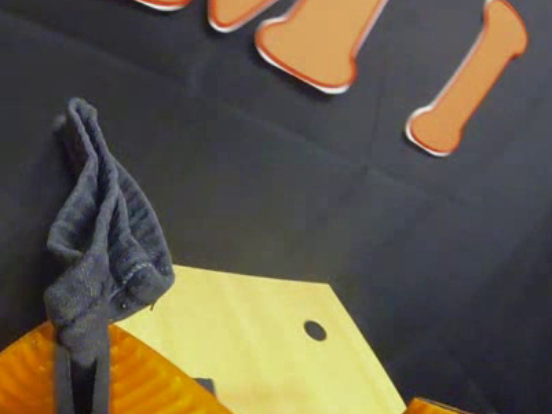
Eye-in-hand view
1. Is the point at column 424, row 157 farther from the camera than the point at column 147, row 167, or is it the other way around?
the point at column 424, row 157
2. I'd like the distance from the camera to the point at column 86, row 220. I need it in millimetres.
130 millimetres
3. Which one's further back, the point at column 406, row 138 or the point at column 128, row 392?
the point at column 406, row 138
